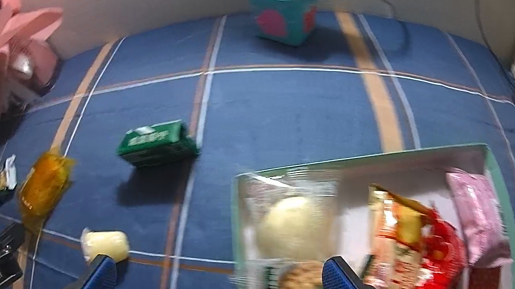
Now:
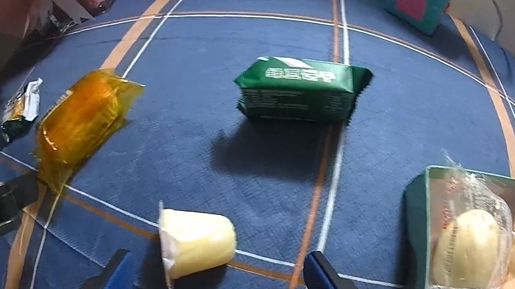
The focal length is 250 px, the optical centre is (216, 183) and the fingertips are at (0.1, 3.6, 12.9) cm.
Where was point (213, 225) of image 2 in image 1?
[115, 238]
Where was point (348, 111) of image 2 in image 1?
[189, 150]
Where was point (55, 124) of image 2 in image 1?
[28, 192]
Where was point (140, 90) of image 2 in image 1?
[74, 162]
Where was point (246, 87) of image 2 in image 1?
[122, 154]
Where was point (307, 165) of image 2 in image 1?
[169, 191]
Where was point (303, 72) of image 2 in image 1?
[149, 136]
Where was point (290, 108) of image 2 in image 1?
[152, 158]
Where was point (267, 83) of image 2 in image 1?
[131, 149]
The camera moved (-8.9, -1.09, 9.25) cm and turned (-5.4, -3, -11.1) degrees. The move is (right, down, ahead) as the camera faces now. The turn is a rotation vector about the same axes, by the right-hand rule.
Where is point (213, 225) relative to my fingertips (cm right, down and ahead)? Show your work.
In image 1: (115, 238)
Lens distortion: too large to triangulate
Estimated depth ≈ 12.2 cm
Right of the camera = (x - centre x) × depth / focal length = (213 - 216) × 12.2 / 250 = -0.1 cm
Down from the camera = (y - centre y) × depth / focal length = (225 - 183) × 12.2 / 250 = 2.0 cm
Offset = (right, down, depth) - fingertips = (-0.1, 2.0, 12.2) - (0.1, 3.6, 12.9) = (-0.2, -1.6, -0.7) cm
If I closed now, would that point be between the fingertips? maybe
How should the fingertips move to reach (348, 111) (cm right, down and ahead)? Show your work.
In image 1: (189, 150)
Lens distortion: too large to triangulate
Estimated depth ≈ 13.7 cm
Right of the camera ≈ 8.3 cm
Down from the camera ≈ -4.6 cm
Offset = (right, down, depth) - fingertips = (8.3, -4.6, 13.7) - (0.1, 3.6, 12.9) = (8.2, -8.2, 0.8) cm
If I closed now, would that point be between the fingertips? no
